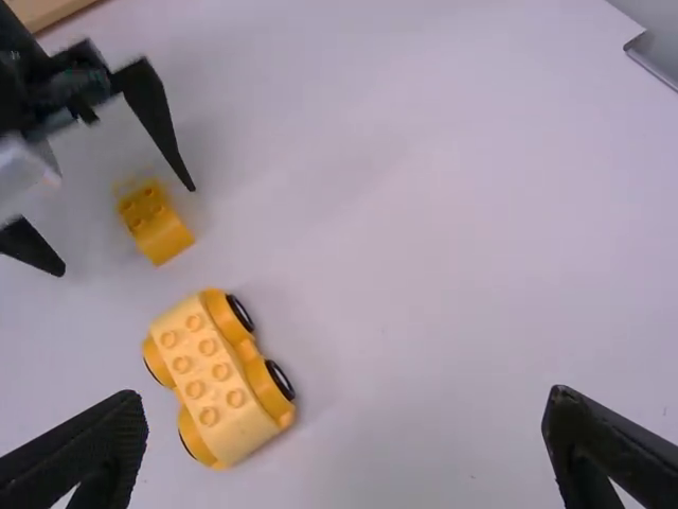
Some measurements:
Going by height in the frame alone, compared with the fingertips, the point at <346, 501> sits lower.
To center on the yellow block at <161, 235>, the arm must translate left.
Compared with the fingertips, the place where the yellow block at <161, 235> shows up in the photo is higher.
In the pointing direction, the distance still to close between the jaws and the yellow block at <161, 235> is 7 inches.
